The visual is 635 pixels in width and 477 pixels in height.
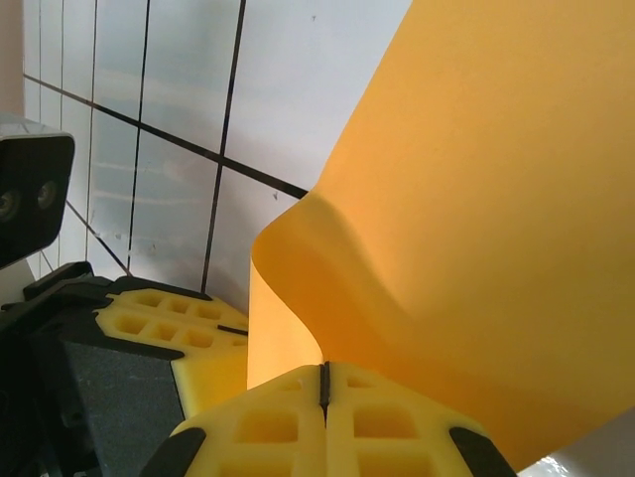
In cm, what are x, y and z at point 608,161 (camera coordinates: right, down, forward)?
(5.7, -1.6, 7.5)

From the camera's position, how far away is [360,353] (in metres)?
0.119

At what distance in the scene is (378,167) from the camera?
114 millimetres

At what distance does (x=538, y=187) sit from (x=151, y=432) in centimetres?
13.2

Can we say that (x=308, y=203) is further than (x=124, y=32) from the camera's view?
No

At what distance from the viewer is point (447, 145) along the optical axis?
98 millimetres

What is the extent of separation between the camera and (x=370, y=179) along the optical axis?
11.7 centimetres

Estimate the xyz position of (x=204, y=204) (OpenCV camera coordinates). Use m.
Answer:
(-0.054, -0.019, 0.189)

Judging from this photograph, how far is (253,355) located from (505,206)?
0.261 feet

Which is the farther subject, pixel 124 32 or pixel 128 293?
pixel 124 32

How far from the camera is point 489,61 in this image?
8.9 cm

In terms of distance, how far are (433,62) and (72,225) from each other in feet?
1.251

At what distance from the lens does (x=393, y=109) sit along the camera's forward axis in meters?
0.109

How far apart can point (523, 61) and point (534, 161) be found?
2.2cm

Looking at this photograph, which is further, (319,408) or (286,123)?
(286,123)

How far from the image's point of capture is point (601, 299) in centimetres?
7.8

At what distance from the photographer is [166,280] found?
0.743 feet

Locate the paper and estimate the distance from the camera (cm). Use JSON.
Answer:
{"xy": [476, 239], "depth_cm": 9.5}
